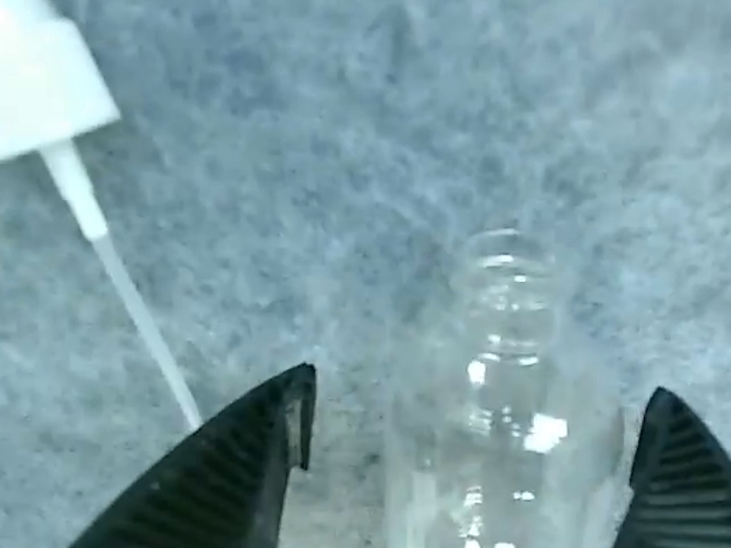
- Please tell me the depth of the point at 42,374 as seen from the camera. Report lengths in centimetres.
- roughly 14.4 cm
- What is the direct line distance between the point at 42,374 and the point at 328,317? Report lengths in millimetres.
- roughly 68 mm
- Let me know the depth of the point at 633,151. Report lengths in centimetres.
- roughly 11.1 cm
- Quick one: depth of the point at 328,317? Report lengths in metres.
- roughly 0.131 m
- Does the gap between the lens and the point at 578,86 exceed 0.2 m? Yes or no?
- no
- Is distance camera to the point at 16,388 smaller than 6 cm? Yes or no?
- no
